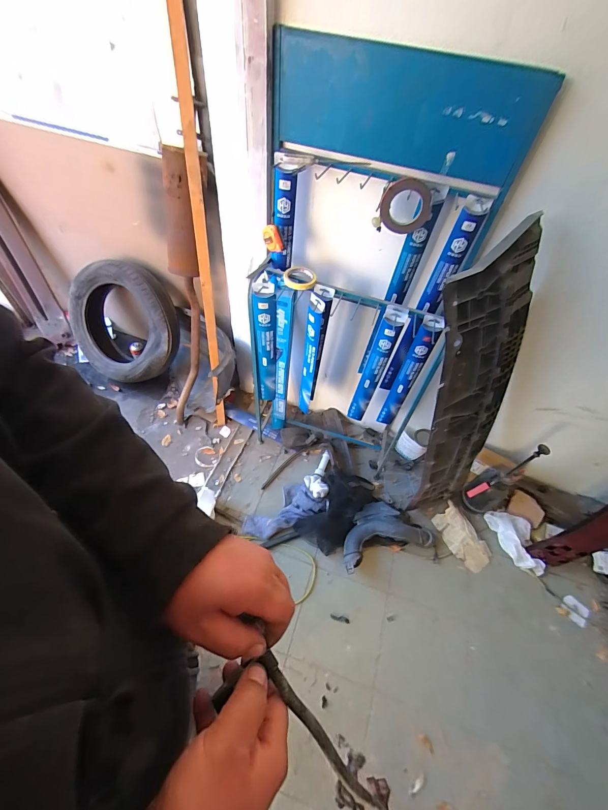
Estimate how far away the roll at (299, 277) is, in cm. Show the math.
Edges: (282, 278), (316, 278)
Actual span ≈ 10.0 cm
Span in the image = 316 - 282 = 34 px
Focal length ≈ 330 px
Distance = focal length · actual span / span in the image = 330 · 10.0 / 34 = 97.1 cm
